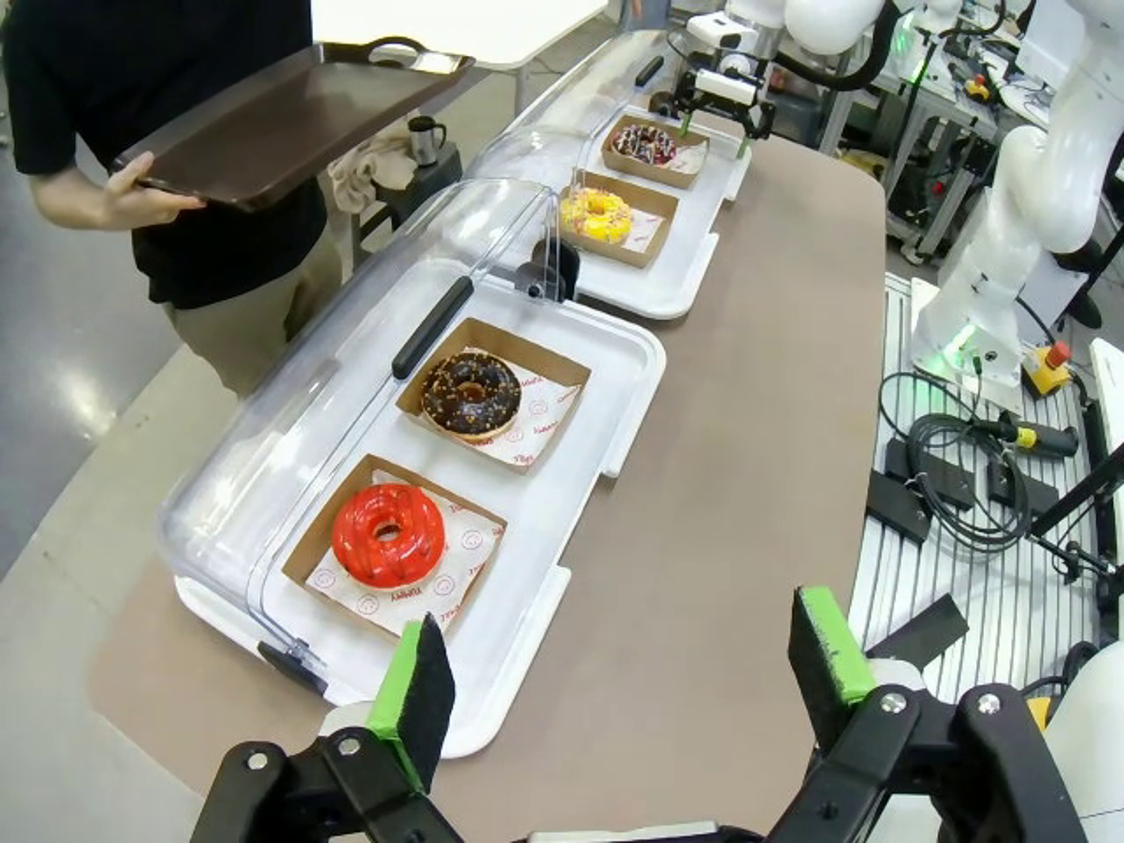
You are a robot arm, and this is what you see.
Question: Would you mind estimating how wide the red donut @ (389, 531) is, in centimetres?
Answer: 9.1 cm

